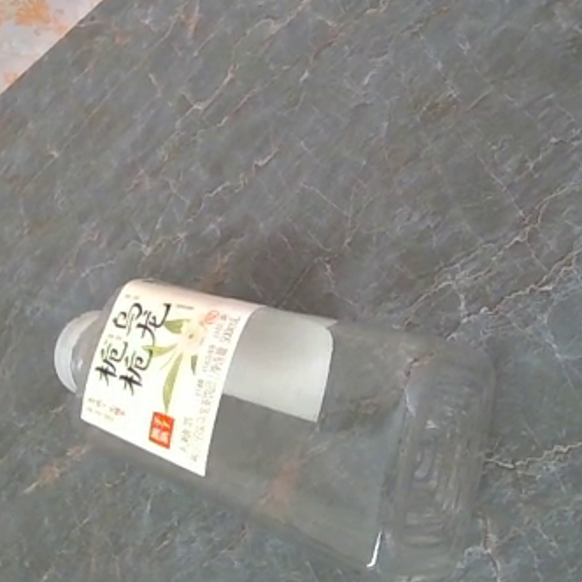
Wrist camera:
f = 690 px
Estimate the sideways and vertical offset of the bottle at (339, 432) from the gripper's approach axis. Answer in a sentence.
In the end effector's frame, pointing the fingers straight at the bottle at (339, 432) calls for a shift of 1 centimeter to the right and 6 centimeters down.

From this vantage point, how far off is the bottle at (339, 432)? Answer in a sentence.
Looking through the camera, the bottle is about 19 centimeters away.

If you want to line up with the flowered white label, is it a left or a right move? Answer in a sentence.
To reach the flowered white label, the hand has to go left.

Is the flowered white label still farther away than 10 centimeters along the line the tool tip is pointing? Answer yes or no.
yes

